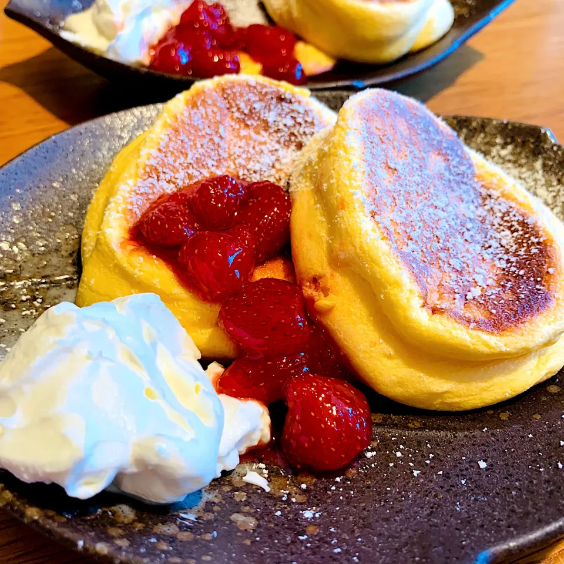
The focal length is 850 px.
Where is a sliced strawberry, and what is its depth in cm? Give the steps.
Position in the image: (324, 423)
Edges: (322, 376), (326, 470)
Size in pixels = sqrt((326 - 322)^2 + (470 - 376)^2) = 94 px
Real size ≈ 2.6 cm
Depth = focal length * real size / size in pixels = 850 * 2.6 / 94 = 23.5 cm
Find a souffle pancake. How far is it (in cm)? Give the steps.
Position in the image: (180, 162)
Edges: (83, 305), (271, 80)
Size in pixels = sqrt((271 - 83)^2 + (305 - 80)^2) = 293 px
Real size ≈ 9.6 cm
Depth = focal length * real size / size in pixels = 850 * 9.6 / 293 = 27.8 cm
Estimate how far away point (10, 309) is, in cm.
26.0
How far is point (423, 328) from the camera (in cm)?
23.5
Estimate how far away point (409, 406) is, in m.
0.26
